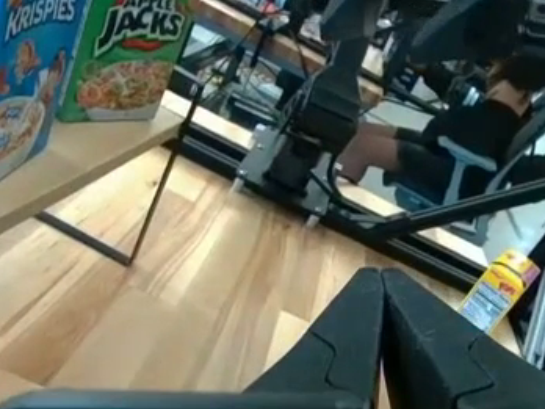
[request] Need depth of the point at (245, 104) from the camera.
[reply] 2598 mm
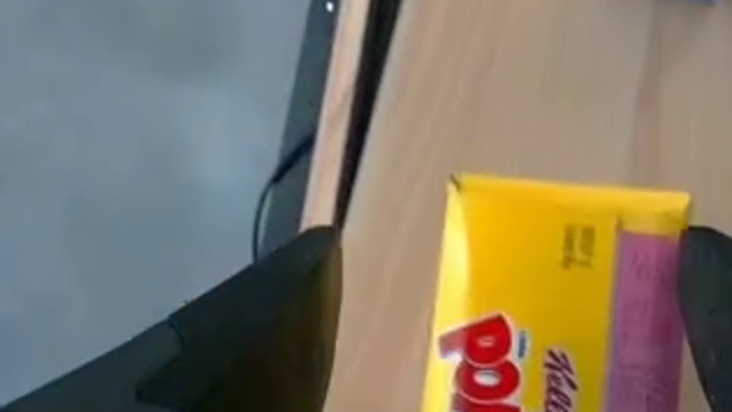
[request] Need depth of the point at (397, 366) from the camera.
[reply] 255 mm
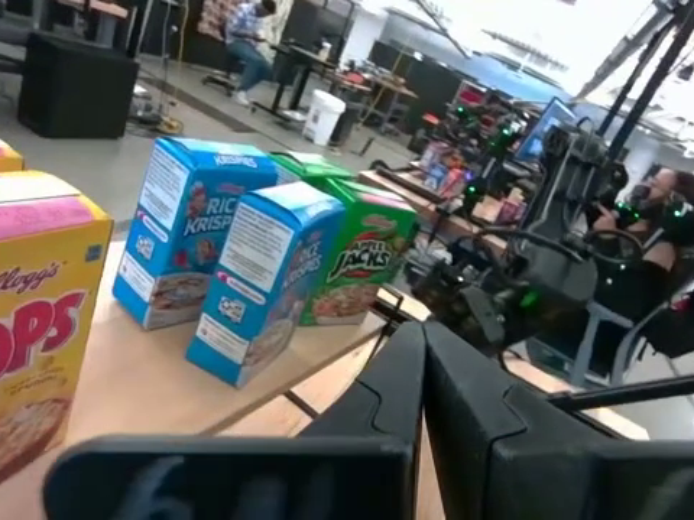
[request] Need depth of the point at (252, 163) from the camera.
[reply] 317 mm
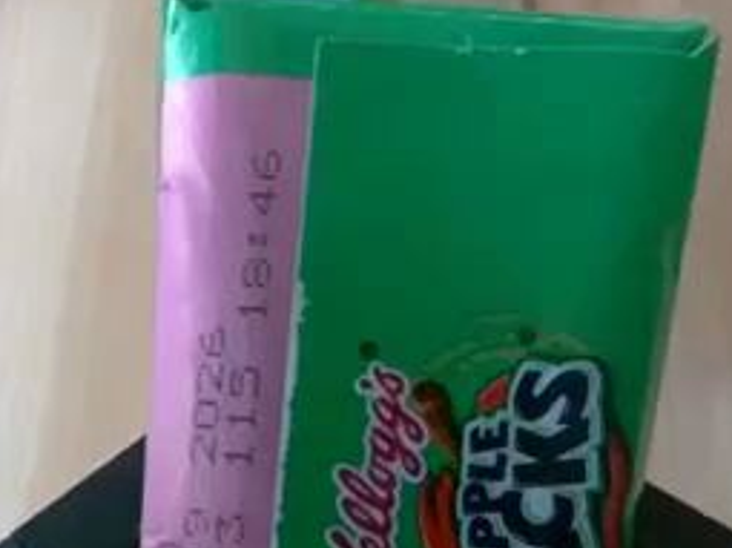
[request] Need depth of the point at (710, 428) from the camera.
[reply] 328 mm
